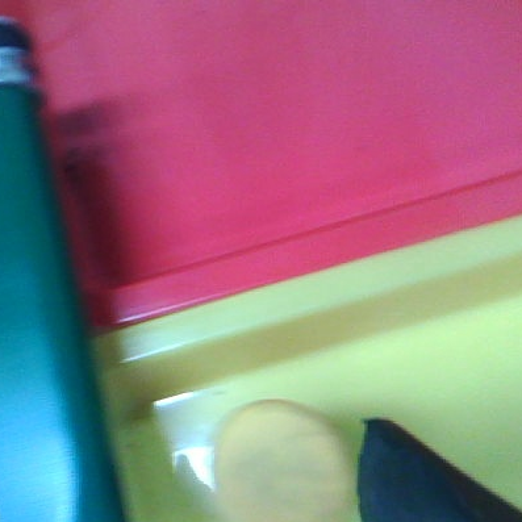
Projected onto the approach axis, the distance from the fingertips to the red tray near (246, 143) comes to 187 millimetres.
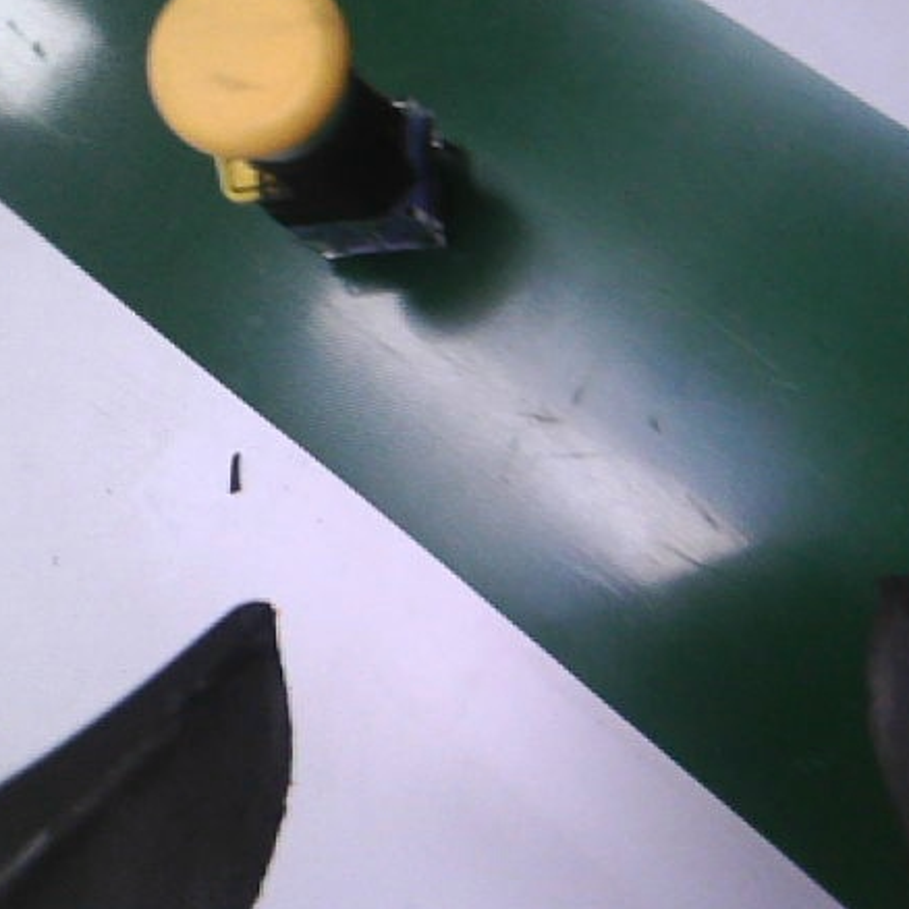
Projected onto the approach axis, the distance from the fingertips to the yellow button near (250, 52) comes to 82 millimetres.
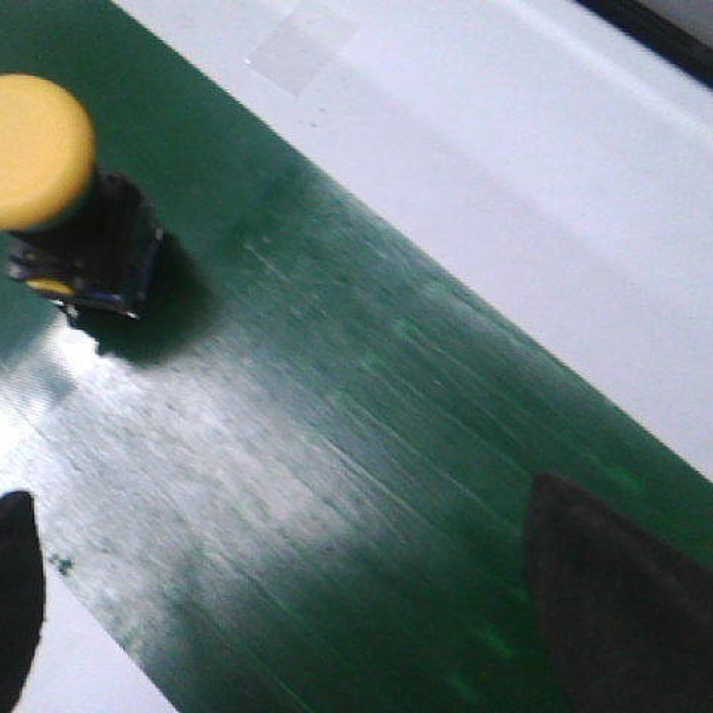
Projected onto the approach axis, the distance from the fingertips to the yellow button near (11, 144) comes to 63 millimetres.
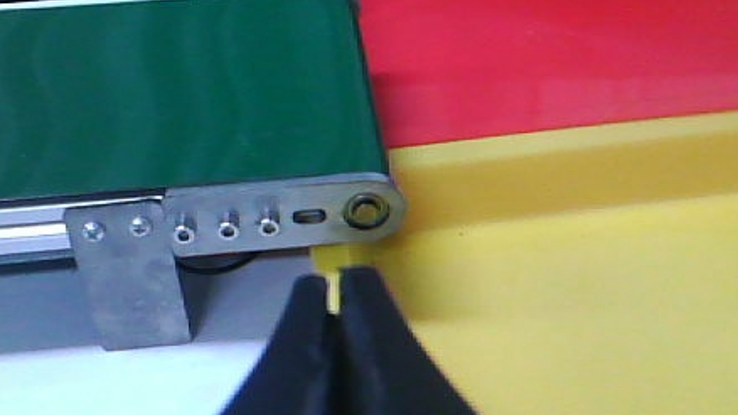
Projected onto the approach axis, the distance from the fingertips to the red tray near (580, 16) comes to 406 millimetres.
